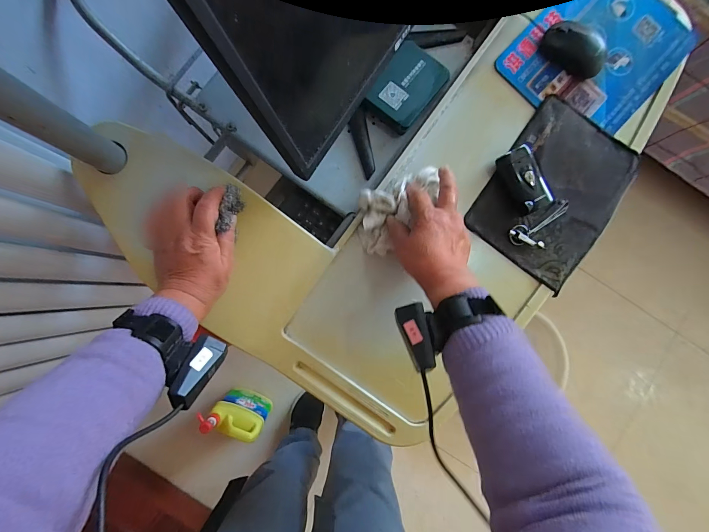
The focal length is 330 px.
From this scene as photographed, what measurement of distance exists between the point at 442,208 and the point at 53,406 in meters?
0.39

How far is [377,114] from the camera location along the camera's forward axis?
0.51m

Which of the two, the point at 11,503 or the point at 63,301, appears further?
the point at 63,301

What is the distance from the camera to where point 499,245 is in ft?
1.58

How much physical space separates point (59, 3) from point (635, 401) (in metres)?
1.74

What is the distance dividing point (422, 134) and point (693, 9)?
0.72m

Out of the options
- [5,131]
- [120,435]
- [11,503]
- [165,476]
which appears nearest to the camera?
[11,503]

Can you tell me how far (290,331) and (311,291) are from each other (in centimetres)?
6.3

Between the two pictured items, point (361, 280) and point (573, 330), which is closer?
point (361, 280)

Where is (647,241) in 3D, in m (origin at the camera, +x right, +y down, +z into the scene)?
(1.098, -0.092, 1.240)

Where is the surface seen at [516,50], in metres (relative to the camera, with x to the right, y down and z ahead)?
(0.240, -0.320, 0.494)

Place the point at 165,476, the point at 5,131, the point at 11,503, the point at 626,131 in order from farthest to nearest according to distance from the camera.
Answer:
the point at 165,476
the point at 626,131
the point at 5,131
the point at 11,503

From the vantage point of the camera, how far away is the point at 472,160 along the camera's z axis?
0.49 m

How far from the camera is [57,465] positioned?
8.08 inches

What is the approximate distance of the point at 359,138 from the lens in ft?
1.65

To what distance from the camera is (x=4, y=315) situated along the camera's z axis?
52.3 centimetres

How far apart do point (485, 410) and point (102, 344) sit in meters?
0.33

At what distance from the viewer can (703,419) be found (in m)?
1.16

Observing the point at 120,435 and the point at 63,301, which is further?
the point at 63,301

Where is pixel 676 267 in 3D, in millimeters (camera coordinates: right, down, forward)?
(1228, 8, 1264)

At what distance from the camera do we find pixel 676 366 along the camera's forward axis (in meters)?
1.19

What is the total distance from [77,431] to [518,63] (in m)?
0.66

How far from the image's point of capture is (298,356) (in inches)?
17.71
